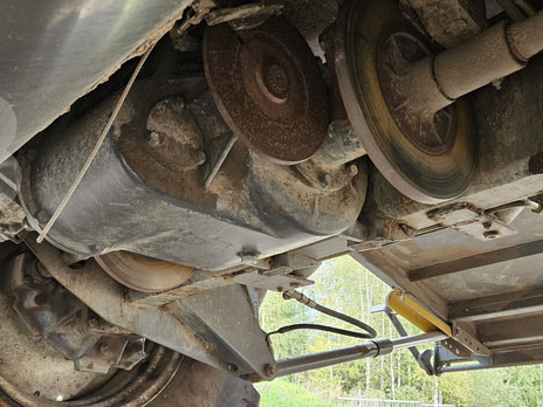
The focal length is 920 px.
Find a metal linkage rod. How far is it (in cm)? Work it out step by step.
Pixel: (354, 353)
Edge pixels: (277, 368), (447, 335)
Apparent size = √((447 - 277)² + (368 - 335)²) = 173 px
Real size ≈ 50.6 cm
Distance = focal length · real size / apparent size = 920 · 50.6 / 173 = 269.1 cm
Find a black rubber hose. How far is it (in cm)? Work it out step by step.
Pixel: (327, 312)
Edge pixels: (284, 299), (377, 333)
Apparent size = √((377 - 284)² + (333 - 299)²) = 99 px
Real size ≈ 29.6 cm
Distance = focal length · real size / apparent size = 920 · 29.6 / 99 = 275.1 cm
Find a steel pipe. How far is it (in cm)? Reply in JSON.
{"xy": [540, 30], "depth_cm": 166.9}
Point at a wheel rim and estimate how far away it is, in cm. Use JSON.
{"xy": [49, 365], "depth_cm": 250.7}
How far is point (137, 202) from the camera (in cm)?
177.9
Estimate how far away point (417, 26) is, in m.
1.816
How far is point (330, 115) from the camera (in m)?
1.803
